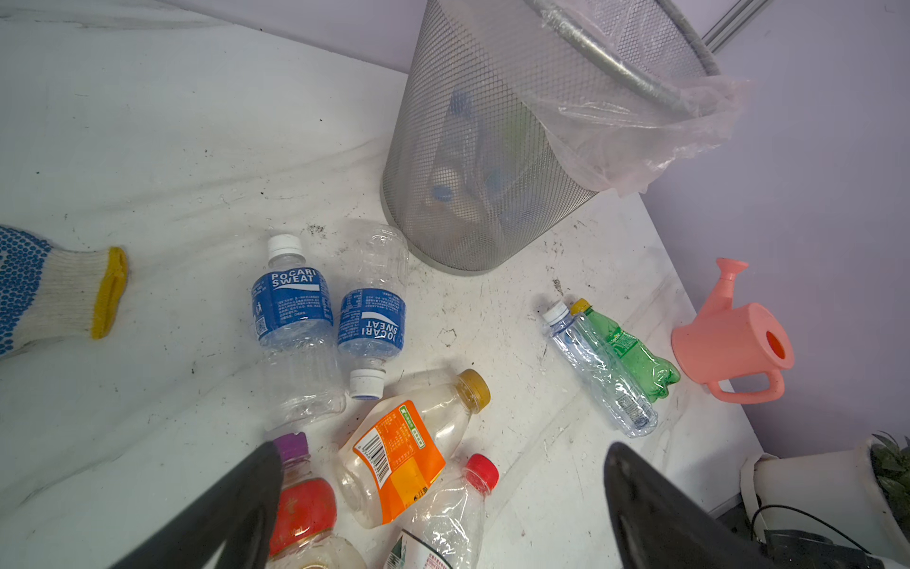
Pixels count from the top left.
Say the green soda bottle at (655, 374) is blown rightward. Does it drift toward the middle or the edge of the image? the edge
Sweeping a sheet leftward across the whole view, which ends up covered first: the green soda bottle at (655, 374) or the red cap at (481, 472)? the green soda bottle
